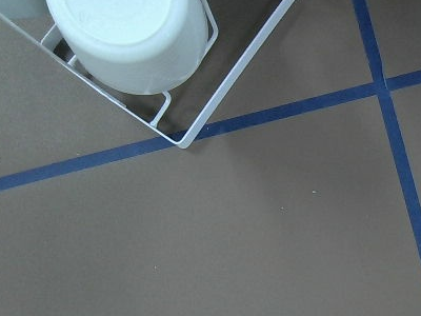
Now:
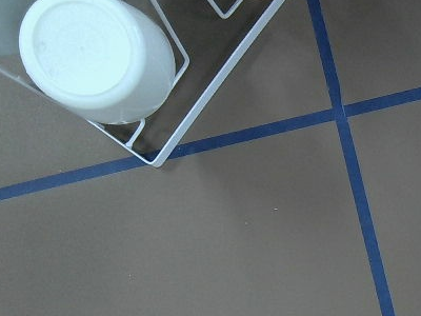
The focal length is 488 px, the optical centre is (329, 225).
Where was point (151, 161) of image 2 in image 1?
[177, 141]
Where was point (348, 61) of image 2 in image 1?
[390, 31]
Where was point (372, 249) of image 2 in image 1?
[419, 233]
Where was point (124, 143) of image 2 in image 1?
[148, 122]
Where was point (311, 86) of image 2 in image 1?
[349, 59]
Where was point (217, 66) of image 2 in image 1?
[248, 39]
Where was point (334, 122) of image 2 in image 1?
[375, 97]
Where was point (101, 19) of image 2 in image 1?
out of view
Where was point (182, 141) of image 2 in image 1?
[211, 120]
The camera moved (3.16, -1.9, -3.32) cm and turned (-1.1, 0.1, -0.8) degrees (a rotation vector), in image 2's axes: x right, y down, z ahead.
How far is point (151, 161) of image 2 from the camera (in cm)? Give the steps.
In image 1: (177, 141)
Lens distortion: small
With the camera's turn undone = (177, 141) rotated by (1.1, -0.1, 0.8) degrees = (177, 129)
Disparity in y = 129 − 161 = -32 px
Pixels from centre = 129 − 225 = -96 px
Depth = (focal length × move down − pixels from centre × move ahead) / disparity = (488 × (-1.9) − (-96) × (-3.32)) / (-32) = (-927.2 − 318.72) / (-32) = -1245.92 / (-32) = 38.9 cm
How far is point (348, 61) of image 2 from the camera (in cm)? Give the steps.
In image 1: (390, 31)
Lens distortion: small
With the camera's turn undone = (390, 31) rotated by (1.1, -0.1, 0.8) degrees = (392, 21)
Disparity in x = 392 − 348 = 44 px
Pixels from centre = 392 − 329 = 63 px
Depth = (focal length × move right − pixels from centre × move ahead) / disparity = (488 × 3.16 − 63 × (-3.32)) / 44 = (1542.08 − (-209.16)) / 44 = 1751.24 / 44 = 39.8 cm
